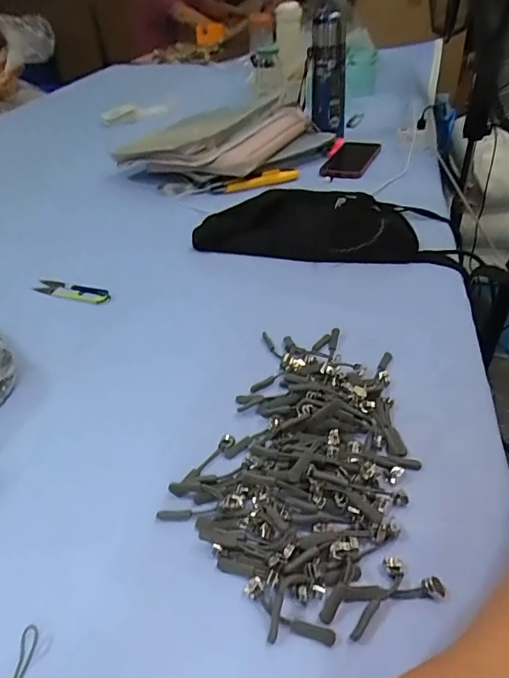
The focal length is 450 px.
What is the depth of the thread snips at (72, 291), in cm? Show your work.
Opposite edges: (35, 286), (110, 299)
True span ≈ 9.7 cm
Span in the image = √((110 − 35)² + (299 − 286)²) = 76 px
Distance from the camera = focal length × true span ÷ span in the image = 450 × 9.7 ÷ 76 = 57.4 cm
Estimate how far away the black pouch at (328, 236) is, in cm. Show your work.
Opposite edges: (191, 234), (459, 252)
True span ≈ 36.2 cm
Span in the image = √((459 − 191)² + (252 − 234)²) = 269 px
Distance from the camera = focal length × true span ÷ span in the image = 450 × 36.2 ÷ 269 = 60.6 cm
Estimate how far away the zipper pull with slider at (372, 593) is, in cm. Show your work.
Opposite edges: (346, 591), (445, 588)
True span ≈ 6.0 cm
Span in the image = √((445 − 346)² + (591 − 588)²) = 99 px
Distance from the camera = focal length × true span ÷ span in the image = 450 × 6.0 ÷ 99 = 27.3 cm
